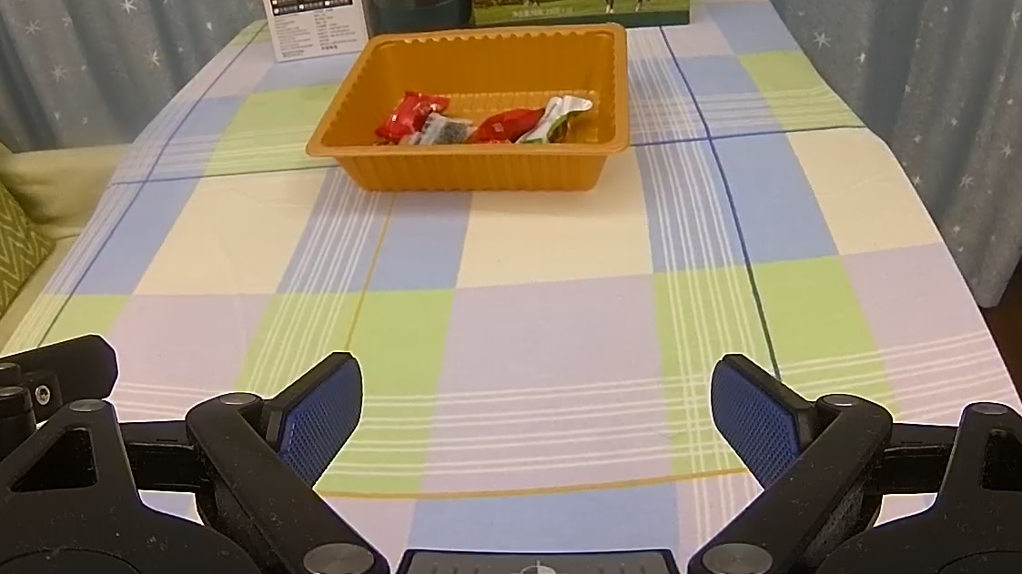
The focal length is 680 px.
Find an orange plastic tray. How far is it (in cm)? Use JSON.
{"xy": [490, 71], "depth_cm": 70.9}
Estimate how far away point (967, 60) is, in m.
1.106
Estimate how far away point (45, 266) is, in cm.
105.9
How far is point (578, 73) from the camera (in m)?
0.700
